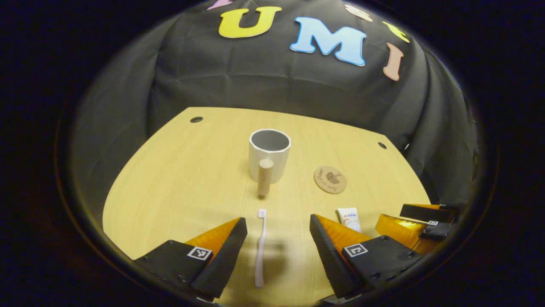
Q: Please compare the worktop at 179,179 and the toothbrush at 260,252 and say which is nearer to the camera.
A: The toothbrush
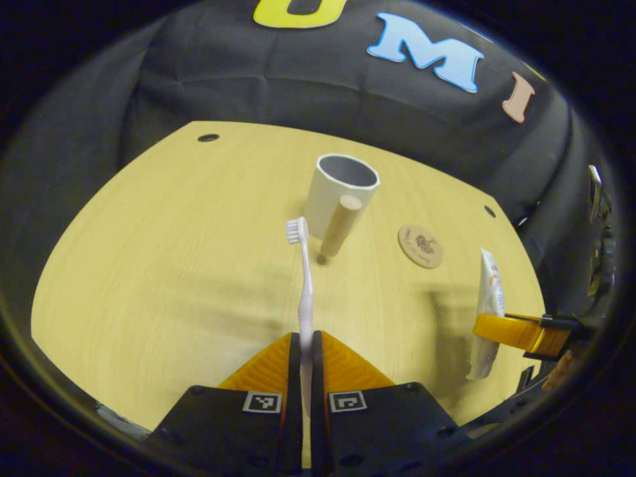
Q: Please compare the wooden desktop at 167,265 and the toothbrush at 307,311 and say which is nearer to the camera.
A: The toothbrush
